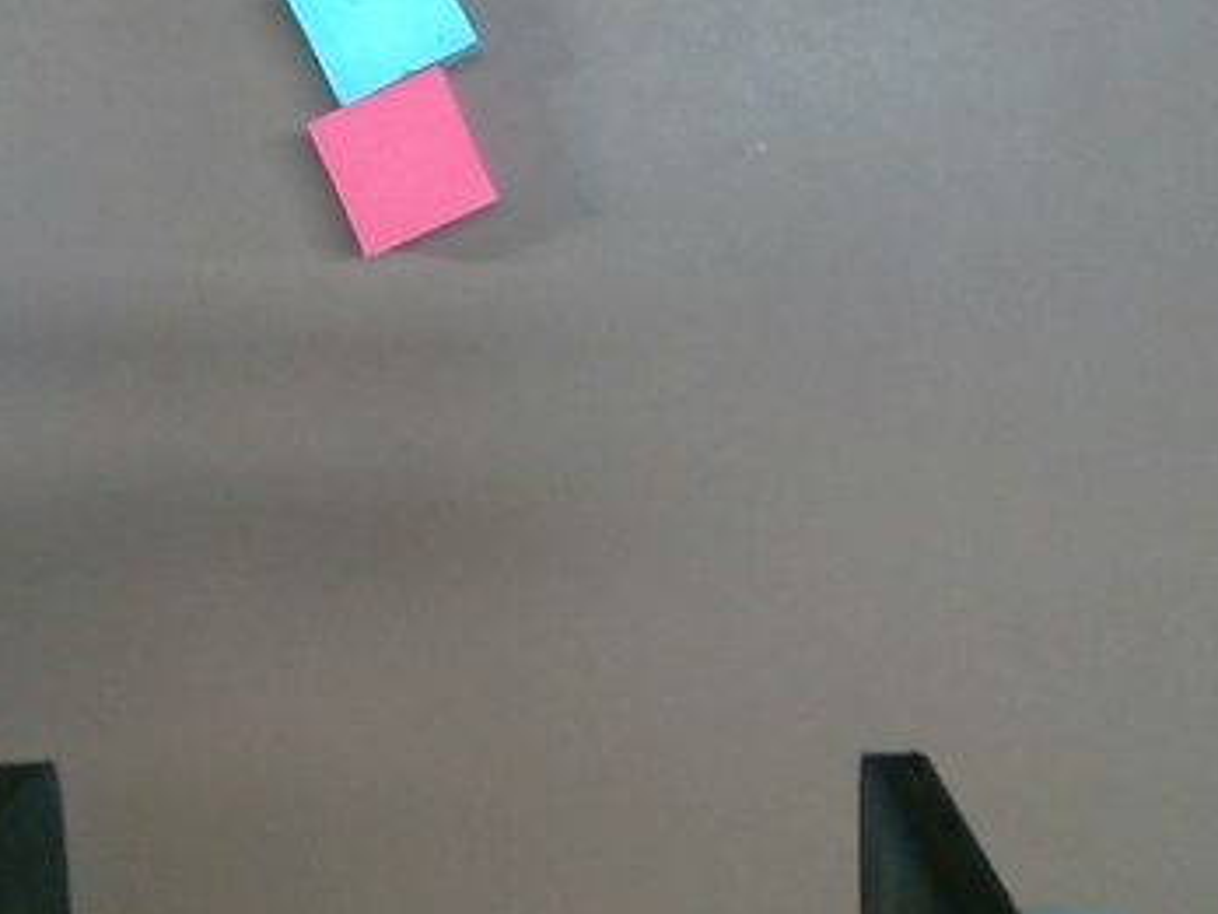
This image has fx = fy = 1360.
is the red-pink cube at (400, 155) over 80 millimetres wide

No

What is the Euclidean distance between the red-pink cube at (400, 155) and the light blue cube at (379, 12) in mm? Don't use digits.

Fifty-eight millimetres

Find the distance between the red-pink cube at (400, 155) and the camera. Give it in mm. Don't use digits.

Five hundred forty-nine millimetres

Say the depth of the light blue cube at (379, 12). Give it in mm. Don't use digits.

Five hundred forty-three millimetres

